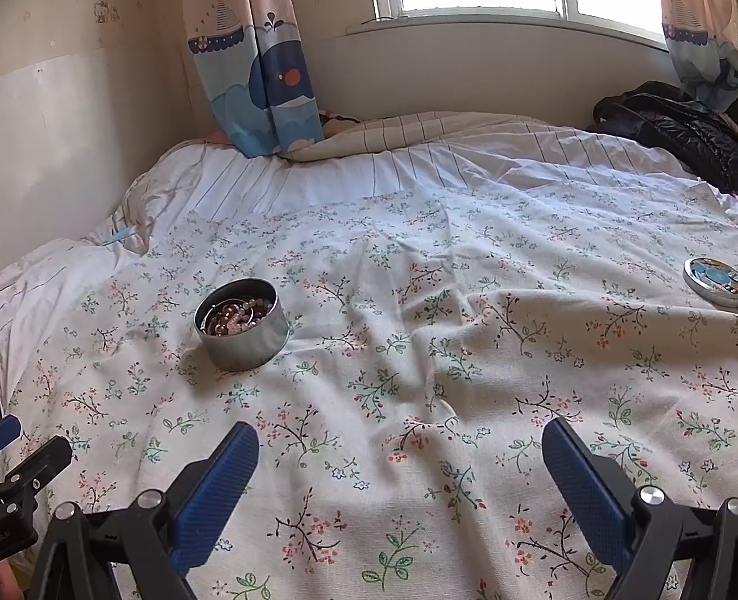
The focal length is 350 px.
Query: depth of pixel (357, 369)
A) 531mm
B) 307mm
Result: B
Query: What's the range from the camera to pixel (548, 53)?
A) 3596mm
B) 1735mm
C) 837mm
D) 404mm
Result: C
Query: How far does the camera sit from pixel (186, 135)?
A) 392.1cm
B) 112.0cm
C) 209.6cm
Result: B
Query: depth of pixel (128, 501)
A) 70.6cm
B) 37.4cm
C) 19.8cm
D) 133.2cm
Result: C
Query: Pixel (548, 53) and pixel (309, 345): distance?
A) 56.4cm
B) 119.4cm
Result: B
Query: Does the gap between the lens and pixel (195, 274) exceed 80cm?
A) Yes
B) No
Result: B
